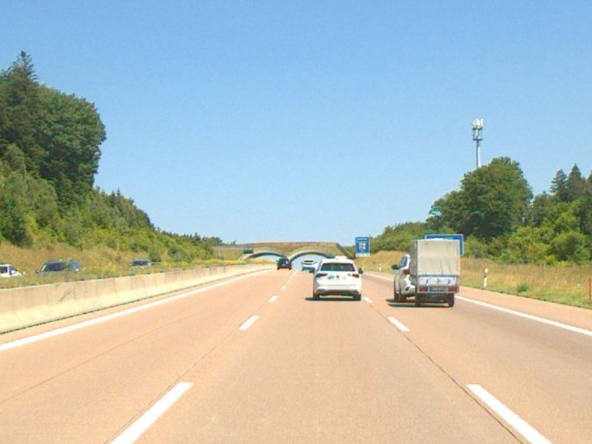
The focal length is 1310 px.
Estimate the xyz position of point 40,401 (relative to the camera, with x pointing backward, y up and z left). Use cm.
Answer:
(-1357, -177, 263)

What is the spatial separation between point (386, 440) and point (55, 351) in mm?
10777

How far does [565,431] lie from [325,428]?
211 cm

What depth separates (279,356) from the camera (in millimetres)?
19656

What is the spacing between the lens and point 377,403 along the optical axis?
525 inches

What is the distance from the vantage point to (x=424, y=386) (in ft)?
50.3

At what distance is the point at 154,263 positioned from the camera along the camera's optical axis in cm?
5747

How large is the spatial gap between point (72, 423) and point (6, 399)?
214 centimetres

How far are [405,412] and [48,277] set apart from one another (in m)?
20.7

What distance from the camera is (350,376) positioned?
54.3 feet

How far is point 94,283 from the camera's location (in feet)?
123

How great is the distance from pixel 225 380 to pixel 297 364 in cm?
254

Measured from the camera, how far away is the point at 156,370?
1716 cm

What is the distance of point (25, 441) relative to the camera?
10.8m

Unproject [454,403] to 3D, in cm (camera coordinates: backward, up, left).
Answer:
(-1341, -180, -164)

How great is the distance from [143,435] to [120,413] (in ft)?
5.09

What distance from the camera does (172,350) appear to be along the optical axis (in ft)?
67.8

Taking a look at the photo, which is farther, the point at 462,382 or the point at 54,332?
the point at 54,332

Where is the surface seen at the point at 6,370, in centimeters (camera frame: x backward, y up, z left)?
(-1711, -185, 376)
